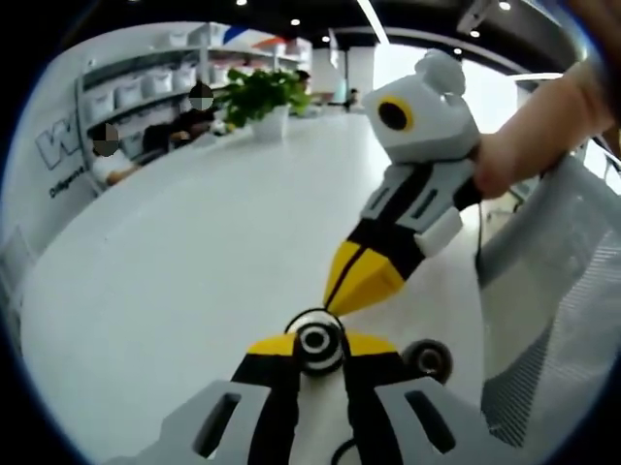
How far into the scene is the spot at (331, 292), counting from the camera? Somewhere near 13.3 centimetres.
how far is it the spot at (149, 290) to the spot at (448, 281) About 33.0 centimetres, straight-line.
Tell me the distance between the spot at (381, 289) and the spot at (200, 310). Close to 15.9 centimetres.
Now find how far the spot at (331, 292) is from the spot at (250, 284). It's about 9.3 centimetres.
